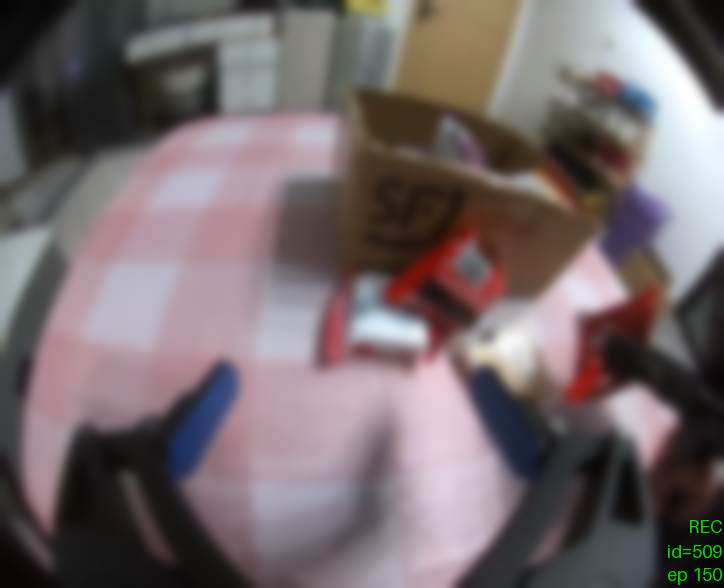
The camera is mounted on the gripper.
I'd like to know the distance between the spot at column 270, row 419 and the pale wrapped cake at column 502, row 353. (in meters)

0.16 m

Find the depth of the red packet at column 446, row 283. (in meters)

0.15 m

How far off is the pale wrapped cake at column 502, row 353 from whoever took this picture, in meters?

0.17 m

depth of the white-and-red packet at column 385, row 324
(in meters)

0.16 m

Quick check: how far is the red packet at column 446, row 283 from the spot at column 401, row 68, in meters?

2.85 m

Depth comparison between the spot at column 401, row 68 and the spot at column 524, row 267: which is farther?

The spot at column 401, row 68

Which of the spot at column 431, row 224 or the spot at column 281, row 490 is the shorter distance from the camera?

The spot at column 281, row 490

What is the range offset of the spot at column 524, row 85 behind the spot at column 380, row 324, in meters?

1.72 m

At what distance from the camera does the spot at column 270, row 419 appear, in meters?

0.14 m

